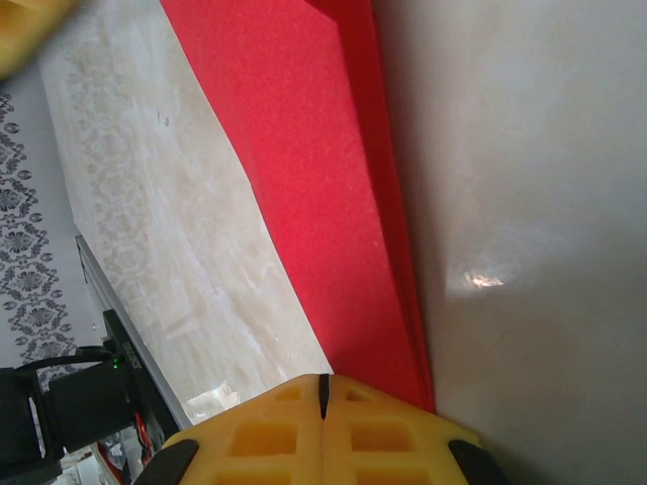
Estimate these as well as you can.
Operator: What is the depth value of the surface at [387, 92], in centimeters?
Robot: 6.5 centimeters
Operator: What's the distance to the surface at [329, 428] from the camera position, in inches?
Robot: 2.6 inches
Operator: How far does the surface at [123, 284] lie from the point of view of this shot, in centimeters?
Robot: 32.9 centimeters
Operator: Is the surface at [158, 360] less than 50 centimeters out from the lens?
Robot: yes
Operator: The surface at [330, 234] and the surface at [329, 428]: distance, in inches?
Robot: 1.4 inches
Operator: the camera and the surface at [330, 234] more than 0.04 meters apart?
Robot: yes
